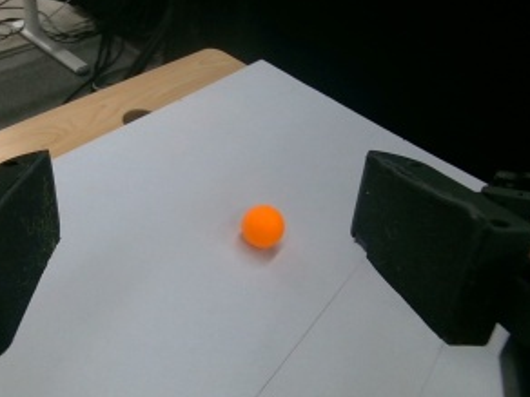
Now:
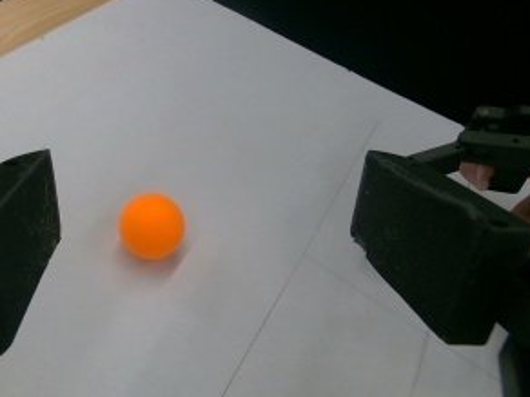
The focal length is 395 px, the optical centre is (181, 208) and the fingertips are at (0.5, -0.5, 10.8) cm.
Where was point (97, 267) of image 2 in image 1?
[223, 250]
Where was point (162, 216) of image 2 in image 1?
[270, 220]
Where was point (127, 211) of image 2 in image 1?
[247, 214]
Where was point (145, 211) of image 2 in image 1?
[259, 216]
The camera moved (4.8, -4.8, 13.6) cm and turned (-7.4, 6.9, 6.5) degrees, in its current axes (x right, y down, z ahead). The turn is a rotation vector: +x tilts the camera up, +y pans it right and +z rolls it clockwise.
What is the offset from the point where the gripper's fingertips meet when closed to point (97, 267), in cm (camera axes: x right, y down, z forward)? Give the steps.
In image 1: (223, 250)
Lens distortion: small
Without the rotation = (223, 250) rotated by (7.4, -6.9, -6.5) degrees = (177, 196)
Parallax in x = 177 - 97 = 80 px
Pixels from centre = 177 - 181 = -4 px
Depth = (focal length * move right - pixels from centre * move ahead) / parallax = (395 * 4.8 - (-4) * 13.6) / 80 = (1896 - (-54.4)) / 80 = 1950.4 / 80 = 24.4 cm
Right of the camera = (x - centre x) * depth / focal length = (97 - 181) * 24.4 / 395 = -5.2 cm
Down from the camera = (y - centre y) * depth / focal length = (267 - 208) * 24.4 / 395 = 3.6 cm
Offset = (right, down, depth) - fingertips = (-5.2, 3.6, 24.4) - (0.5, -0.5, 10.8) = (-5.7, 4.1, 13.6) cm
Is that point where the fingertips would close? no
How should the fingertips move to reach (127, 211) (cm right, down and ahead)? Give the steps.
In image 1: (247, 214)
Lens distortion: small
Without the rotation = (247, 214) rotated by (7.4, -6.9, -6.5) degrees = (197, 158)
Parallax in x = 197 - 127 = 70 px
Pixels from centre = 197 - 181 = 16 px
Depth = (focal length * move right - pixels from centre * move ahead) / parallax = (395 * 4.8 - 16 * 13.6) / 70 = (1896 - 217.6) / 70 = 1678.4 / 70 = 24.0 cm
Right of the camera = (x - centre x) * depth / focal length = (127 - 181) * 24.0 / 395 = -3.3 cm
Down from the camera = (y - centre y) * depth / focal length = (211 - 208) * 24.0 / 395 = 0.2 cm
Offset = (right, down, depth) - fingertips = (-3.3, 0.2, 24.0) - (0.5, -0.5, 10.8) = (-3.8, 0.7, 13.2) cm
Is that point where the fingertips would close? no
